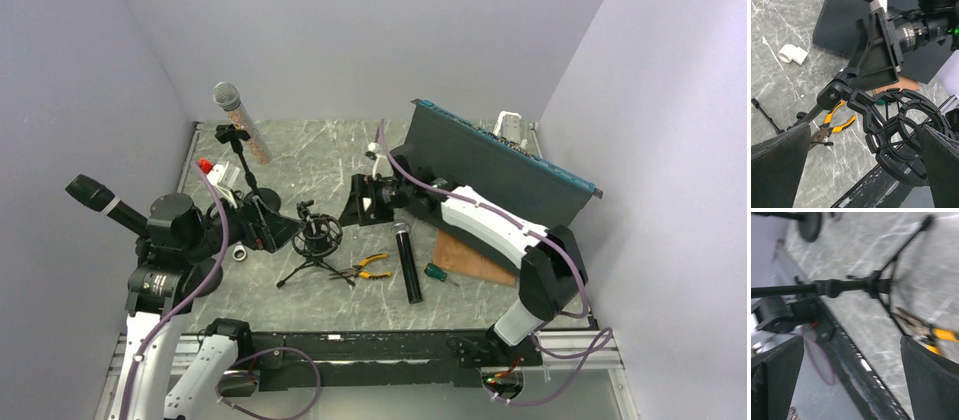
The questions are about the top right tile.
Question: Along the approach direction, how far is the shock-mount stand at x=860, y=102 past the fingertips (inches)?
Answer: 1.4 in

